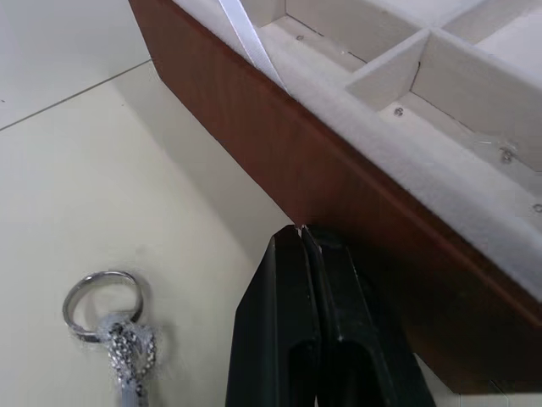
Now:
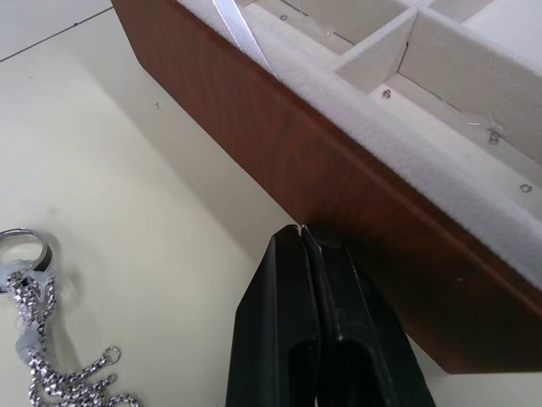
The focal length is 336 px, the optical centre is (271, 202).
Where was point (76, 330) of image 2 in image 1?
[175, 395]
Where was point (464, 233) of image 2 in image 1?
on the gripper
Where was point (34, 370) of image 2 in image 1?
out of view
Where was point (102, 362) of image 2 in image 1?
out of view
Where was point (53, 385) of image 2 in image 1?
out of view
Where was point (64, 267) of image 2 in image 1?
[162, 323]
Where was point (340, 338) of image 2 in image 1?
on the gripper
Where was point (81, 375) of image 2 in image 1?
out of view
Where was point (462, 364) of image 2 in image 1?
on the gripper
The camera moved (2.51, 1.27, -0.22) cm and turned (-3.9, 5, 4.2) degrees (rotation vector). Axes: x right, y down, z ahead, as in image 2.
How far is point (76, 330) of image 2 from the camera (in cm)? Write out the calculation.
Same point in image 1: (175, 395)
Lens distortion: small
Corrected for the turn = (175, 395) rotated by (3.9, -5, -4.2) degrees = (160, 378)
Disparity in x = 160 - 76 = 84 px
Pixels from centre = 160 - 271 = -111 px
Depth = (focal length · move right - pixels from centre · move ahead) / disparity = (336 · 2.51 - (-111) · (-0.22)) / 84 = (843.36 - 24.42) / 84 = 818.94 / 84 = 9.7 cm
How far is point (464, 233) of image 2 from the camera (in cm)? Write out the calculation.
Same point in image 1: it moves with the camera, so can't triangulate
Depth by eye ≈ 5.4 cm
